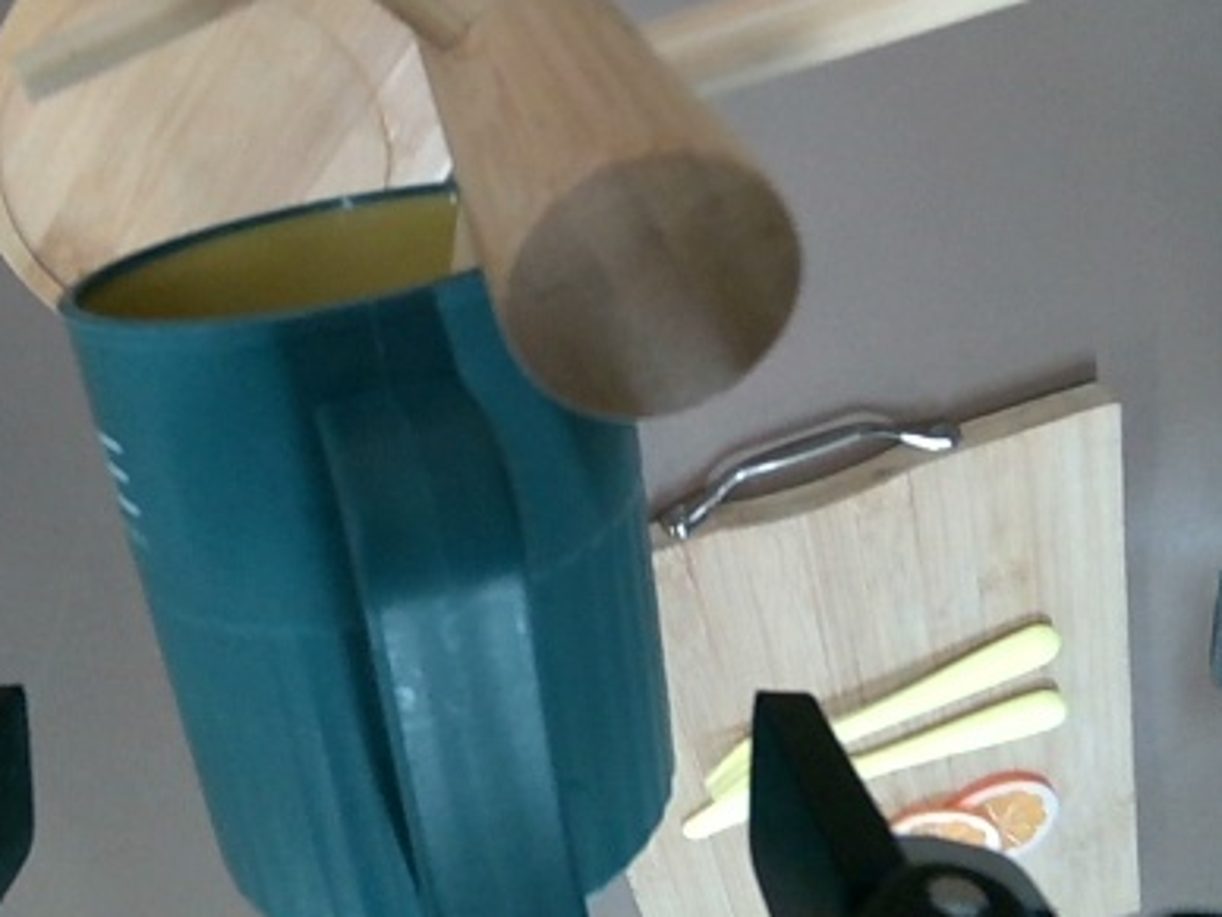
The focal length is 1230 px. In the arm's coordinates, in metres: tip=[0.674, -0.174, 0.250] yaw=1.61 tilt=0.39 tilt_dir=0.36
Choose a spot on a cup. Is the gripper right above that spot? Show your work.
Cup: at (240, 600)
Spot straight below the gripper: (390, 762)
Gap right in the image: about -0.017 m
Gap up in the image: about 0.033 m
Image right, in the arm's axes = (cos(yaw), sin(yaw)) = (cos(1.61), sin(1.61)) = (-0.039, 0.999)
Image up, in the arm's axes = (-sin(yaw), cos(yaw)) = (-0.999, -0.039)
Move = gap right * image right + gap up * image up = -0.017 * (-0.039, 0.999) + 0.033 * (-0.999, -0.039) = (-0.032, -0.018) m
Goal = tip + move = (0.674, -0.174) + (-0.032, -0.018) = (0.642, -0.192) m
Distance to move = sqrt((-0.032)^2 + (-0.018)^2) = 0.037 m
Lined up (within 0.02 m)? 0.037 >= 0.02, so no
